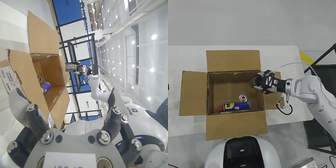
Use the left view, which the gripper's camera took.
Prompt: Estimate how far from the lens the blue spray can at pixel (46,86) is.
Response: approximately 17.6 inches

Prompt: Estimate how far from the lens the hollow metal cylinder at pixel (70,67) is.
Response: approximately 19.8 inches

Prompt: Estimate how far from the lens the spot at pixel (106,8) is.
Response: approximately 182.6 inches

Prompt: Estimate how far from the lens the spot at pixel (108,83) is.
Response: approximately 251.7 inches

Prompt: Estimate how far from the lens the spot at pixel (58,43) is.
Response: approximately 18.2 inches

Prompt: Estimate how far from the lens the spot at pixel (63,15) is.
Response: approximately 105.9 inches

